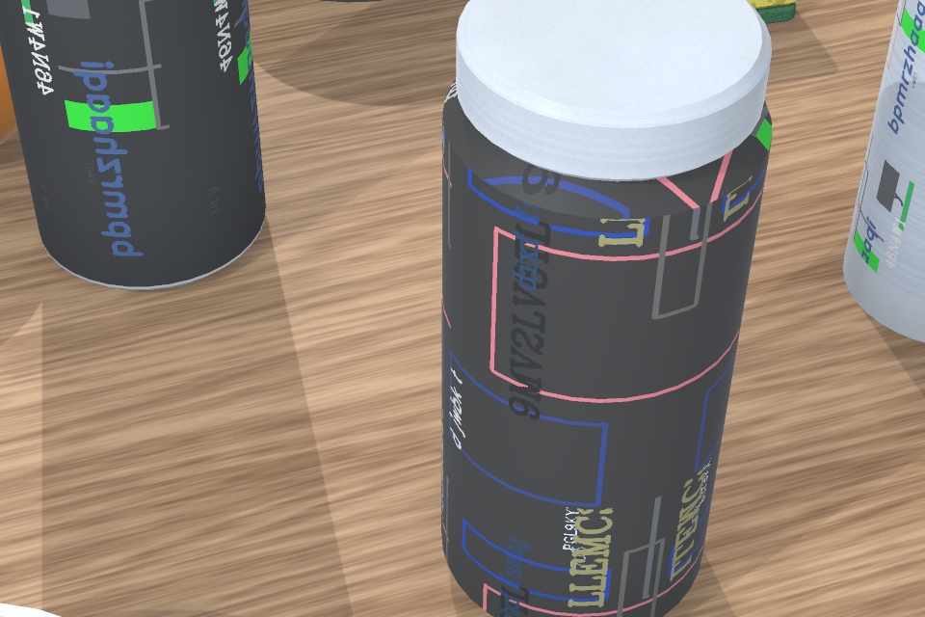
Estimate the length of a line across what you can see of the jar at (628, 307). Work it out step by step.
Physical size ≈ 6.0 cm
Edges: (443, 307), (743, 308)
Apparent size = √((743 - 443)² + (308 - 307)²) = 300 px
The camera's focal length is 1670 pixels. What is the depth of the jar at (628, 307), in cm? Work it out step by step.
Distance = focal length × physical size / apparent size = 1670 × 6.0 / 300 = 33.4 cm
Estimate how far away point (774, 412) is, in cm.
44.1
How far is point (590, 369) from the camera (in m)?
0.32
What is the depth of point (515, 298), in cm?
31.5
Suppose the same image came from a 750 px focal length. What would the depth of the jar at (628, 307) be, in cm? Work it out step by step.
Distance = focal length × physical size / apparent size = 750 × 6.0 / 300 = 15.0 cm
